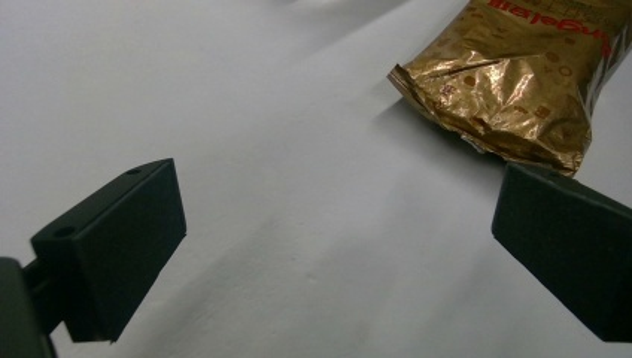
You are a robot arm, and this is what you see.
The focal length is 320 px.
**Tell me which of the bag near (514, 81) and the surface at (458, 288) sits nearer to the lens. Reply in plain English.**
From the camera's viewpoint, the closer of the bag near (514, 81) and the surface at (458, 288) is the surface at (458, 288).

